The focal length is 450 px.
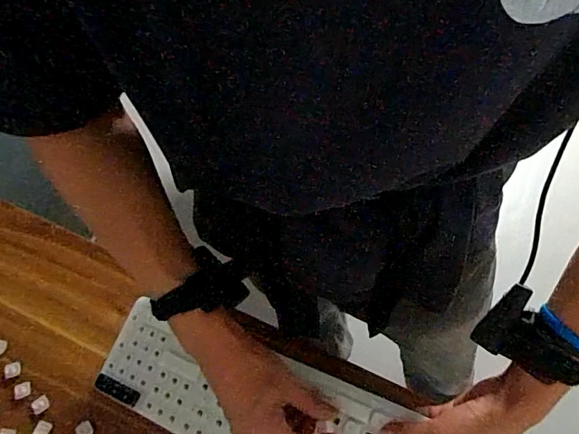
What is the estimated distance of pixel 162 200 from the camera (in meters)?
0.422

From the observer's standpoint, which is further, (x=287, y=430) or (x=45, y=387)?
(x=45, y=387)

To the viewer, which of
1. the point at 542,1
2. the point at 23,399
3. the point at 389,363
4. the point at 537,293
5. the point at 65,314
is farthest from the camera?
the point at 389,363

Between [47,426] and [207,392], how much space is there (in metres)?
0.230

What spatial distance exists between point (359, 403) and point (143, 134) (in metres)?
0.333

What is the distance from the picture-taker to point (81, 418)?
0.600m

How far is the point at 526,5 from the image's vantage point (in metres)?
0.177

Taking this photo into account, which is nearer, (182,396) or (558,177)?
(558,177)

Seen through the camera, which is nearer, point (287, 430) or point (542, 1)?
point (542, 1)

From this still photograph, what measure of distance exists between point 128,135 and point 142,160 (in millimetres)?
23

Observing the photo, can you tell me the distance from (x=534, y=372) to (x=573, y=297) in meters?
0.073

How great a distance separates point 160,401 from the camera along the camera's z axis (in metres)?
0.556

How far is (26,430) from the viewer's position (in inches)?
23.34

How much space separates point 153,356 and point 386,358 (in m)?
0.511

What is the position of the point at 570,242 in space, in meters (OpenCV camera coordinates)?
(0.245, 0.022, 0.373)

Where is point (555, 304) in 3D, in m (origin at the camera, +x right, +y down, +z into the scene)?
(0.234, 0.077, 0.373)

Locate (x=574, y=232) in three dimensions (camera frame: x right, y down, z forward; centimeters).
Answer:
(24.8, 1.4, 37.2)

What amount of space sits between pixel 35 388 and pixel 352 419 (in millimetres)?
437

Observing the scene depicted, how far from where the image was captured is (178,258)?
0.432 meters

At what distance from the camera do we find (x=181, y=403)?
54.4 centimetres

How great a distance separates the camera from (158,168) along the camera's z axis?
417 mm

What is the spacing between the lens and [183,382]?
55.5cm

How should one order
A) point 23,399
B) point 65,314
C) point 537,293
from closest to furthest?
point 537,293 → point 23,399 → point 65,314
